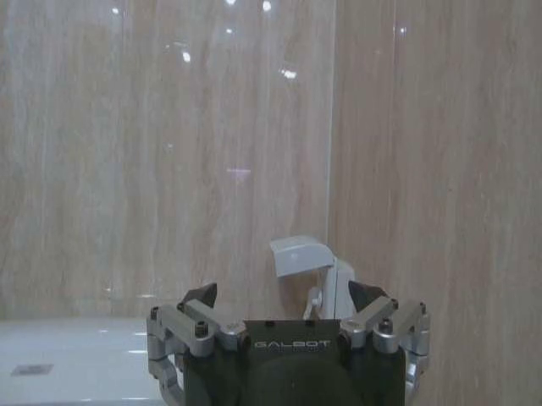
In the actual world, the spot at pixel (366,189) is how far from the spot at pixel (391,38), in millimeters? 188 mm
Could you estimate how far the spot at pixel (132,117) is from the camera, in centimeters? It's roughly 59 cm from the lens.
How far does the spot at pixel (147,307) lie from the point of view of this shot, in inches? 23 in, roughly.
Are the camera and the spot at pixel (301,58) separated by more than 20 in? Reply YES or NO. YES.
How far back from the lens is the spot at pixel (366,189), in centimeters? 50 cm or so.
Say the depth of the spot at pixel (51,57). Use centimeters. The spot at pixel (51,57) sits about 56 cm away.
